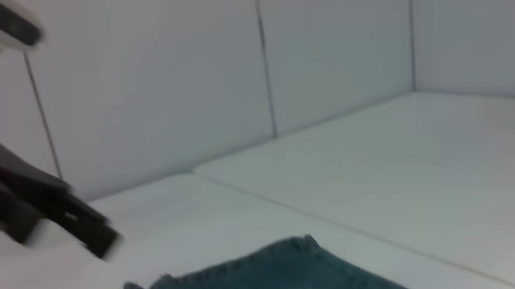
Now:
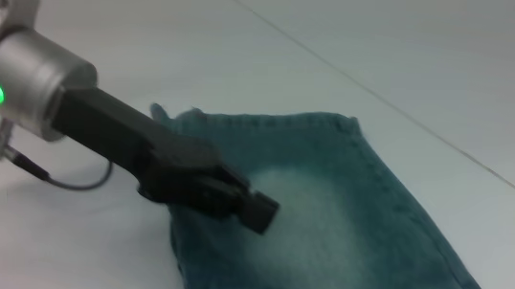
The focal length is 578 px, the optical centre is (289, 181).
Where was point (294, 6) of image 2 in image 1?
[268, 171]
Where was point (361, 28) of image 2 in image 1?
[336, 176]
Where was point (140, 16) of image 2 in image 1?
[122, 218]
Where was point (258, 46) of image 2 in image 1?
[241, 216]
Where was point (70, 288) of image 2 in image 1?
out of view
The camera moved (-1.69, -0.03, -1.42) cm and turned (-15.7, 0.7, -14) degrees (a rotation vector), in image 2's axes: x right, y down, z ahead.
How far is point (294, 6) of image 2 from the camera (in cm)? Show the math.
Match in image 1: (268, 171)
Lens distortion: small
With the camera's turn undone = (268, 171) rotated by (15.7, -0.7, 14) degrees = (283, 3)
Shift in x = 283 - 294 = -11 px
Pixels from centre = 283 - 289 = -6 px
Depth = (focal length * move right - pixels from centre * move ahead) / shift = (578 * (-1.69) - (-6) * (-1.42)) / (-11) = (-976.82 - 8.52) / (-11) = -985.34 / (-11) = 89.6 cm
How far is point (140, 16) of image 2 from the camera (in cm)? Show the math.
Match in image 1: (122, 218)
Lens distortion: small
With the camera's turn undone = (122, 218) rotated by (15.7, -0.7, 14) degrees = (125, 15)
Shift in x = 125 - 140 = -15 px
Pixels from centre = 125 - 289 = -164 px
Depth = (focal length * move right - pixels from centre * move ahead) / shift = (578 * (-1.69) - (-164) * (-1.42)) / (-15) = (-976.82 - 232.88) / (-15) = -1209.7 / (-15) = 80.6 cm
